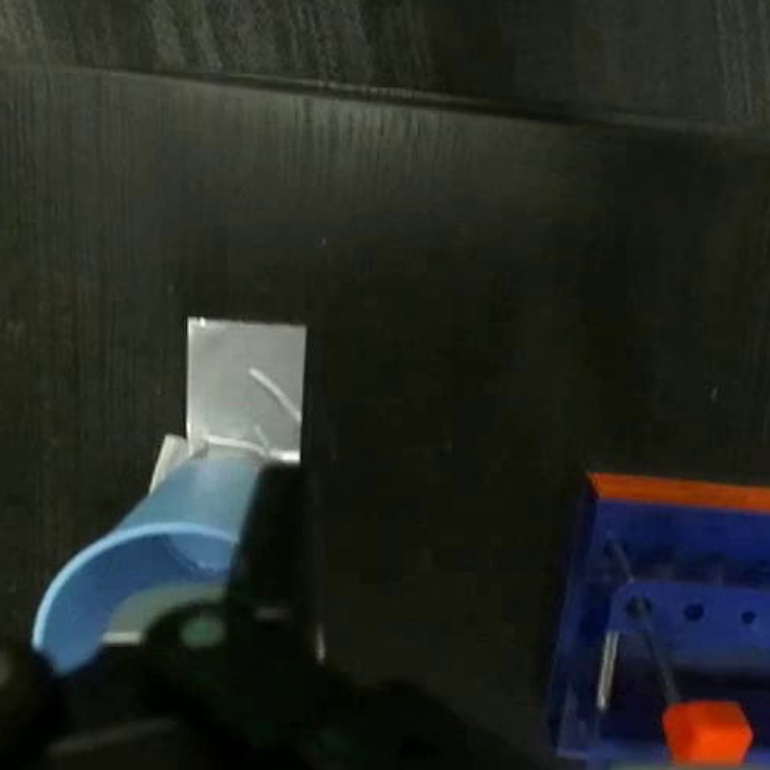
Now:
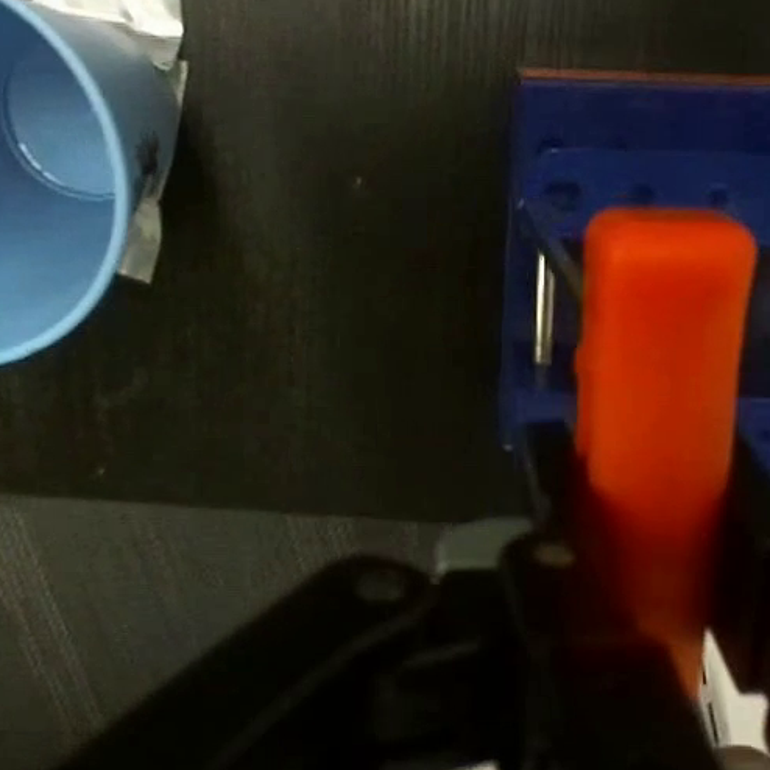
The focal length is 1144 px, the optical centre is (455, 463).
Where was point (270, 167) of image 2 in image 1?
[362, 550]
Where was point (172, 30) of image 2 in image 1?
[291, 456]
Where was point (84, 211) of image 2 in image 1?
hidden
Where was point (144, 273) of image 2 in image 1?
hidden
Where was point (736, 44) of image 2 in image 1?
[724, 469]
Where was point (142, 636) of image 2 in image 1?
out of view
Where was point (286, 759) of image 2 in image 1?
on the gripper
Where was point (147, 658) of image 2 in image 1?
out of view
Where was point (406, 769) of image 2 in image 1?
on the gripper
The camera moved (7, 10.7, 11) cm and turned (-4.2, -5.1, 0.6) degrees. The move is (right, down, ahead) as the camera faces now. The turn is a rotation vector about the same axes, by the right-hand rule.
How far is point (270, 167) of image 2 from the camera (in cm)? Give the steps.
Same point in image 1: (362, 550)
Lens distortion: small
Without the rotation = (362, 550) rotated by (4.2, 5.1, -0.6) degrees = (465, 466)
Shift in y = 466 - 167 = 299 px
Pixels from centre = 466 - 463 = 3 px
Depth = (focal length * move down - pixels from centre * move ahead) / shift = (1144 * 10.7 - 3 * 11) / 299 = (12240.8 - 33) / 299 = 12207.8 / 299 = 40.8 cm
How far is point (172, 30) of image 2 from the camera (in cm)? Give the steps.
Same point in image 1: (291, 456)
Lens distortion: small
Without the rotation = (291, 456) rotated by (4.2, 5.1, -0.6) degrees = (393, 374)
Shift in y = 374 - 30 = 344 px
Pixels from centre = 374 - 463 = -89 px
Depth = (focal length * move down - pixels from centre * move ahead) / shift = (1144 * 10.7 - (-89) * 11) / 344 = (12240.8 - (-979)) / 344 = 13219.8 / 344 = 38.4 cm
